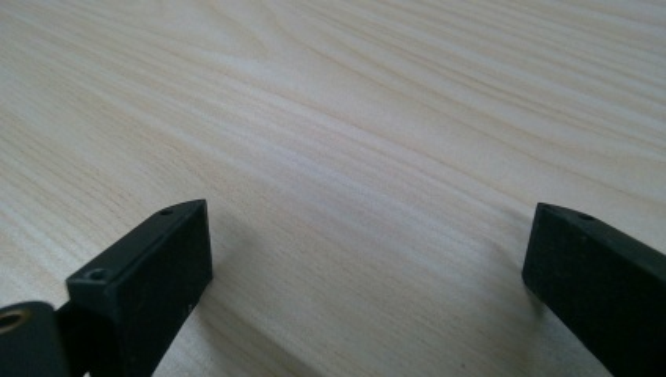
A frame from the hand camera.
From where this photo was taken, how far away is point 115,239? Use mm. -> 104 mm
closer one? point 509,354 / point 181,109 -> point 509,354
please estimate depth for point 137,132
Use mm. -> 123 mm
